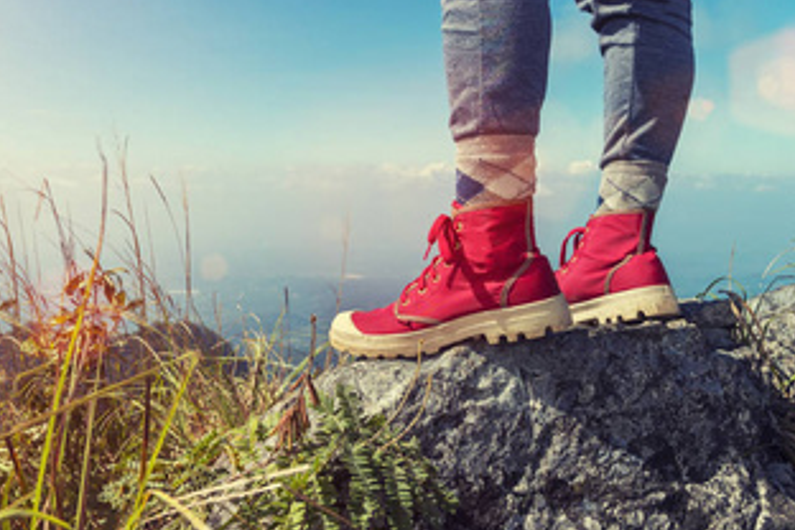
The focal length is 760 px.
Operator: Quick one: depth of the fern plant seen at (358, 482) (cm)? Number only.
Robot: 71.5
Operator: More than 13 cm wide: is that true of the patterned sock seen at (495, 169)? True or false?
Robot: False
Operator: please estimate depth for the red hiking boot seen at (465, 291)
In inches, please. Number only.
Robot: 35.3
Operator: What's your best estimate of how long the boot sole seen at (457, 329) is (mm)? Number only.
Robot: 276
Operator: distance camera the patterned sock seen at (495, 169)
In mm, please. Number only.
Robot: 842
